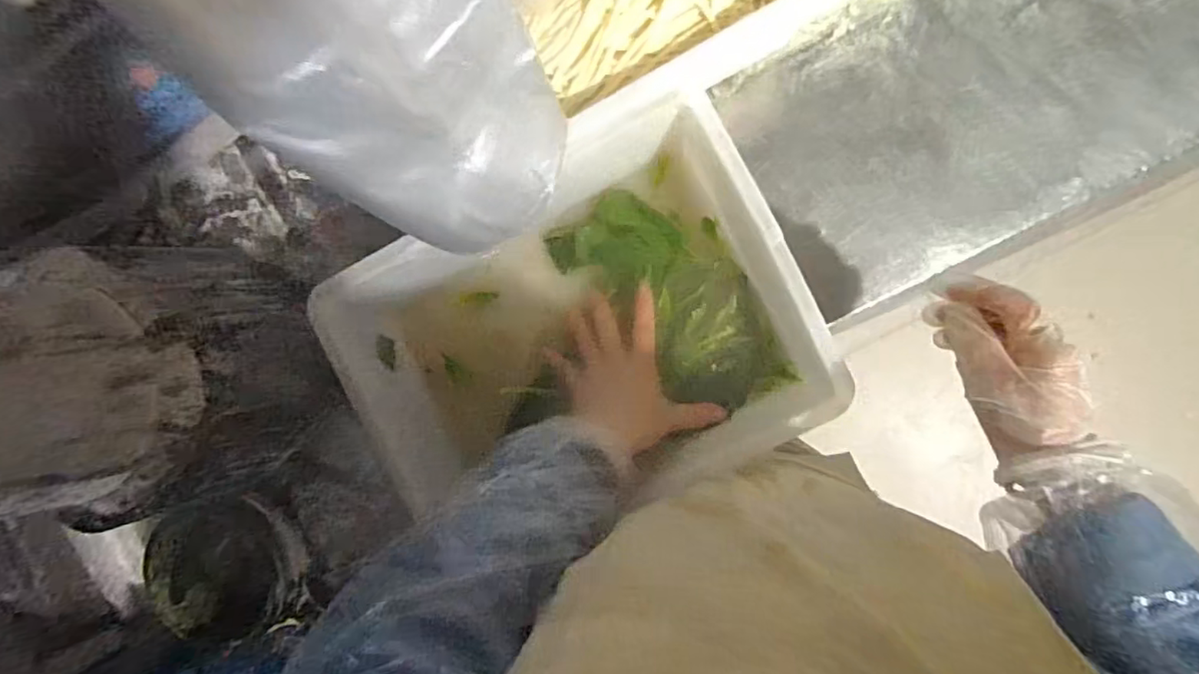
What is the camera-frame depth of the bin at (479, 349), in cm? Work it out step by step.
Edges: (382, 455), (785, 238)
Actual size parallel to the image plane ≈ 38.8 cm
Size in the image = √((785 - 382)² + (455 - 238)²) = 458 px
Focal length ≈ 600 px
Depth = focal length × actual size / size in the image = 600 × 38.8 / 458 = 50.8 cm
